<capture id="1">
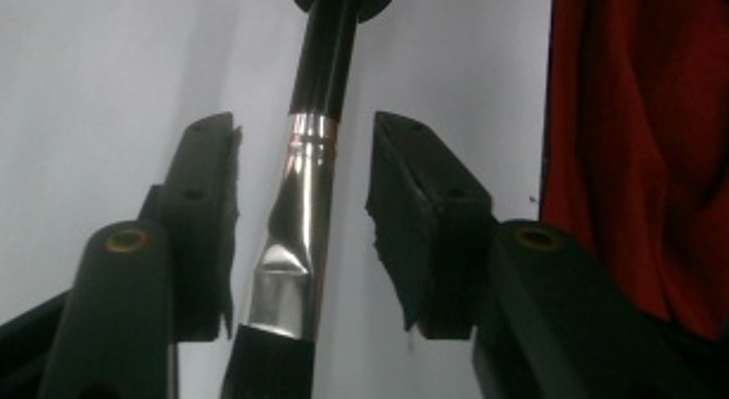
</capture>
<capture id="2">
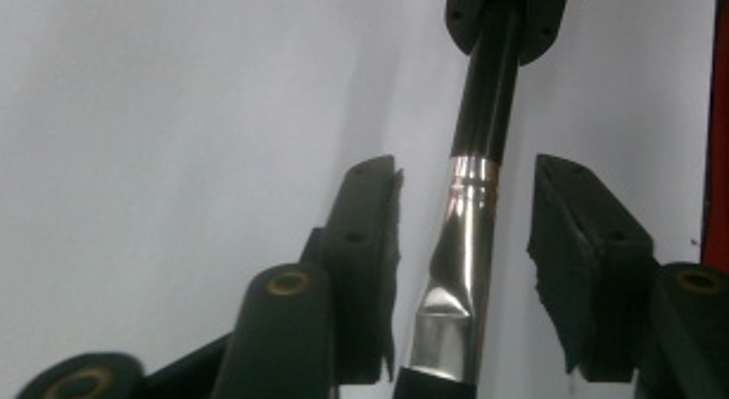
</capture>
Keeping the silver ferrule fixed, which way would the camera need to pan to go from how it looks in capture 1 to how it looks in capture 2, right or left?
left
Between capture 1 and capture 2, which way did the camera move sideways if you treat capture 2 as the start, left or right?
right
